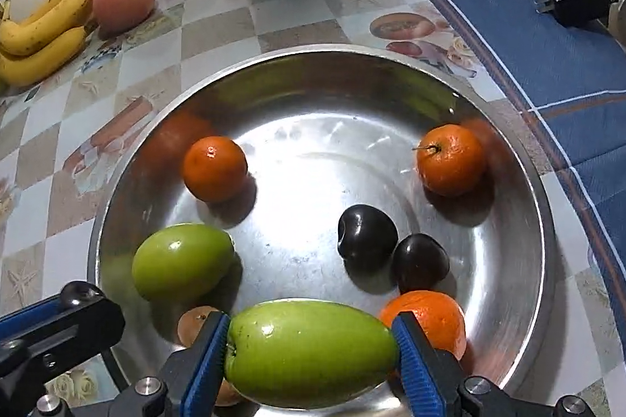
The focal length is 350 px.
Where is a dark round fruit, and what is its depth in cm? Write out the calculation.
Pixel: (418, 261)
Edge pixels: (391, 265), (448, 258)
Apparent size = √((448 - 391)² + (265 - 258)²) = 57 px
Real size ≈ 2.7 cm
Distance from the camera = focal length × real size / apparent size = 350 × 2.7 / 57 = 16.6 cm
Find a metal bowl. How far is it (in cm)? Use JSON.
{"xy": [326, 122], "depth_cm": 20.7}
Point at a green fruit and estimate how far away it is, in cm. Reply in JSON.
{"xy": [295, 353], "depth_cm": 9.3}
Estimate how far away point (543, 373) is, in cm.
13.6
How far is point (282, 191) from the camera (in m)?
0.20
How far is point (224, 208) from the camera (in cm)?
19.8
